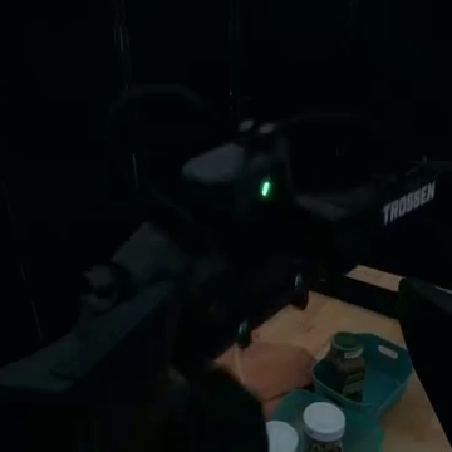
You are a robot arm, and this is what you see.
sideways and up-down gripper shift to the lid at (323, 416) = Right by 0.066 metres, then down by 0.287 metres.
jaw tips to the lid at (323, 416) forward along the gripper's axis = 0.250 metres.
